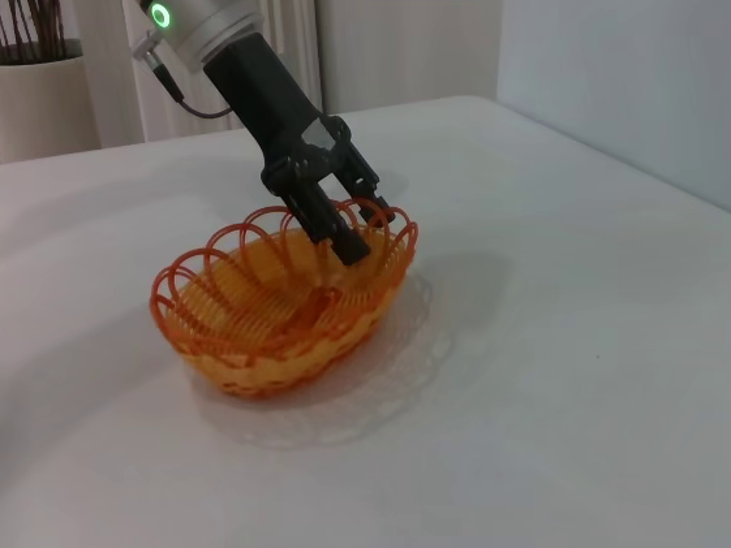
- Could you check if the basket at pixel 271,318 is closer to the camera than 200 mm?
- no
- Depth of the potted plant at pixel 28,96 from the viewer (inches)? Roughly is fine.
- 69 in
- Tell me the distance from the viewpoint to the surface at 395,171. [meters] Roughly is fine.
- 0.68 m
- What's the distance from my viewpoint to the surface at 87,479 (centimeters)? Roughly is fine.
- 35 cm
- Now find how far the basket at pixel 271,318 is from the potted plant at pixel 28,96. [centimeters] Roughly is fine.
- 153 cm
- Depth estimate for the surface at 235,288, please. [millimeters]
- 466 mm
